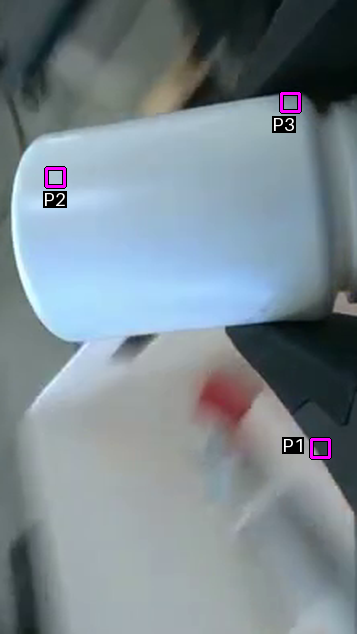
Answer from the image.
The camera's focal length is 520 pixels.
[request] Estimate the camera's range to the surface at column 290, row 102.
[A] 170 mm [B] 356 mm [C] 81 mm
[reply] C
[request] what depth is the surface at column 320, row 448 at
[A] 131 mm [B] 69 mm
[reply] B
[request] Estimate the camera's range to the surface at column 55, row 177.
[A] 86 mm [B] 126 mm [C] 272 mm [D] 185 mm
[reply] A
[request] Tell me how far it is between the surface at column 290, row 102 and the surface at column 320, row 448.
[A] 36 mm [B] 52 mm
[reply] B
